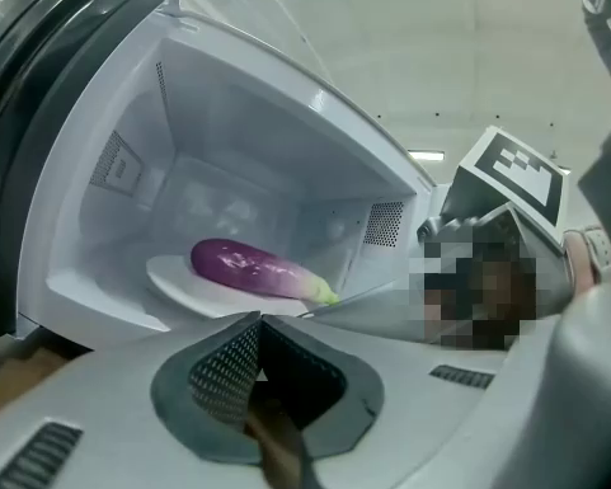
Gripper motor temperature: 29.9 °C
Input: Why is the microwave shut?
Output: The microwave isn't shut; it is open, with its inside in view.
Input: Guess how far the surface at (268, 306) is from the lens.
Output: It's about 7.0in away.
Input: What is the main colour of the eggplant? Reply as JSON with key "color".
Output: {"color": "purple"}
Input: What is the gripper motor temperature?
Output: The gripper motor temperature is 29.9 °C.
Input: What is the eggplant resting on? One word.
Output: Plate
